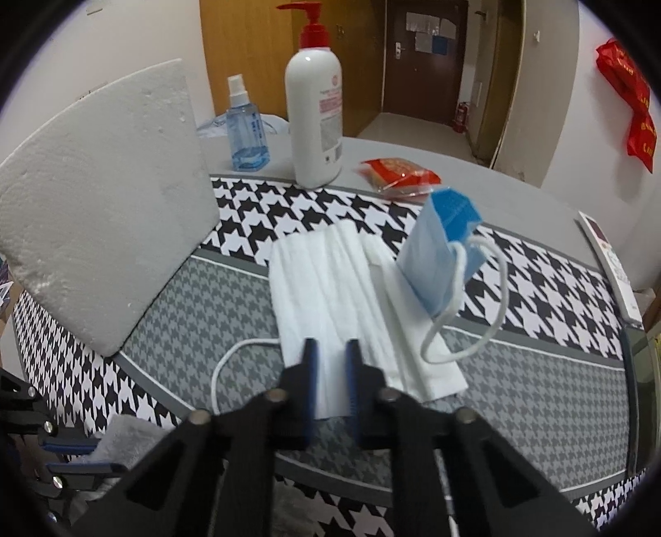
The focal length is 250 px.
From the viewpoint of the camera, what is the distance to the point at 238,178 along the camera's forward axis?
28.0cm

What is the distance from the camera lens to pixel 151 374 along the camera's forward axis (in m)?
0.13

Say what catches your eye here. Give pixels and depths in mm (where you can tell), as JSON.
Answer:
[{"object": "remote control", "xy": [607, 255]}, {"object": "red-capped pump bottle", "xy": [316, 107], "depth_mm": 183}, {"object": "white foam block", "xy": [103, 202]}, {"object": "red snack packet", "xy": [399, 173], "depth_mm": 229}, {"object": "blue spray bottle", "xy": [246, 131], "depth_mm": 254}, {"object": "houndstooth mat", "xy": [537, 372], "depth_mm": 123}]

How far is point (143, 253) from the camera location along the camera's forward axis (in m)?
0.15

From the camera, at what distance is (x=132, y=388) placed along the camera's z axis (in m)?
0.12

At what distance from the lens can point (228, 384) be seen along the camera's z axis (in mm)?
130

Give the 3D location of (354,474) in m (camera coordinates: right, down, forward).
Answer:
(0.012, 0.097, 0.100)

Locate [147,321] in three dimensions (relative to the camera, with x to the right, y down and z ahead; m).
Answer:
(-0.142, 0.032, 0.156)

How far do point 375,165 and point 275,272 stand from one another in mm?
168

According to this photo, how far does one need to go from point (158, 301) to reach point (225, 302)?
0.205ft

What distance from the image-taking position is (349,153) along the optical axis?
309 millimetres

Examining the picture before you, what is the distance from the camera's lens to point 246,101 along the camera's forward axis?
227 millimetres

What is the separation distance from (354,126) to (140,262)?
2.47 m

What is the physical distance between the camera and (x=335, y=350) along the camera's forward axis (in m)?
0.14

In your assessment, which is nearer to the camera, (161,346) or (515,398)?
(515,398)

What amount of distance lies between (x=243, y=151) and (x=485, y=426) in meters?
0.34

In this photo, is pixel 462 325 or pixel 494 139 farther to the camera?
pixel 494 139

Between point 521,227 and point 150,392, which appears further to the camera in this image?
point 521,227
